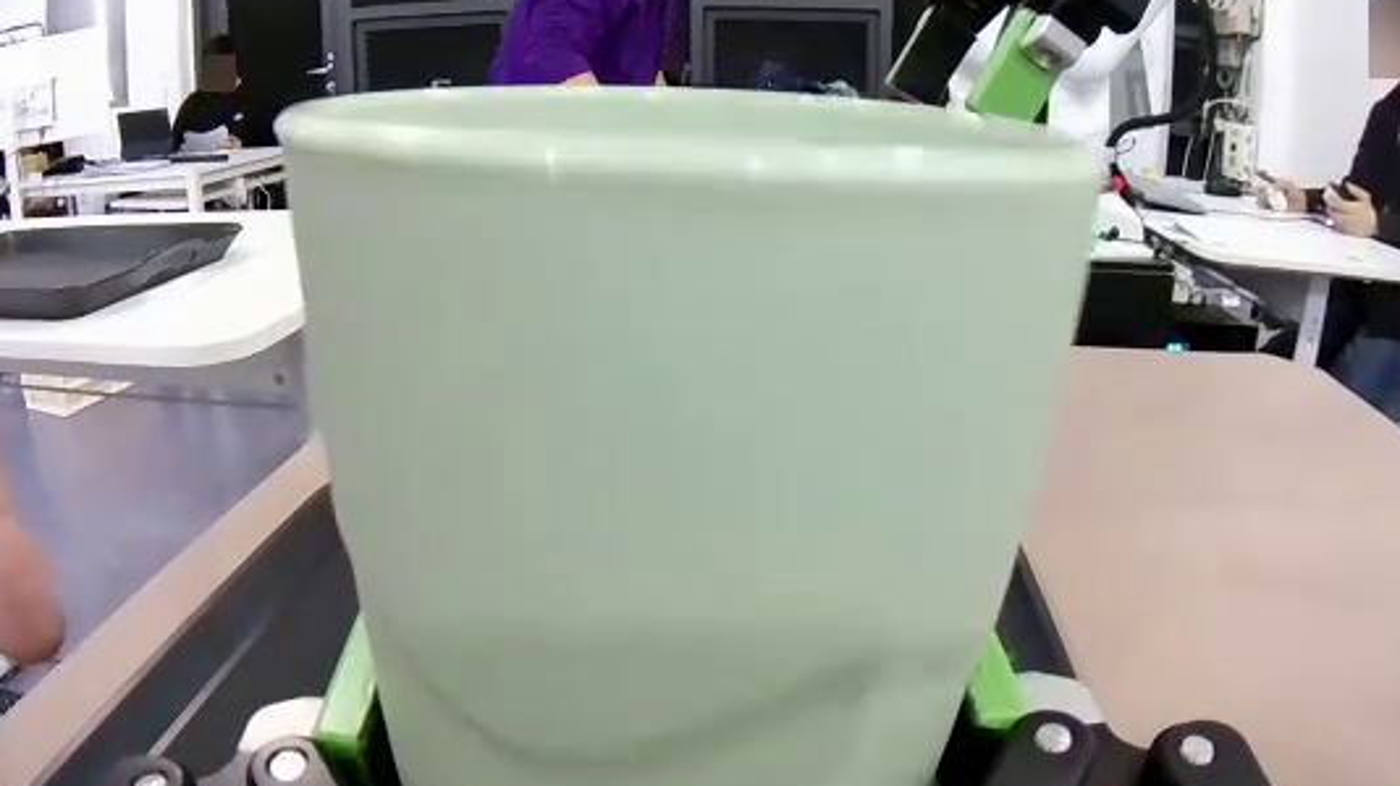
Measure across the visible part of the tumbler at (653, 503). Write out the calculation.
Actual size ≈ 6.5 cm
Opposite edges: (333, 498), (1025, 509)
Size in pixels = √((1025 - 333)² + (509 - 498)²) = 692 px
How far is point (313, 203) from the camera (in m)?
0.072
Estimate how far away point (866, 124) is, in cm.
12.5
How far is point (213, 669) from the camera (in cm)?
26.0
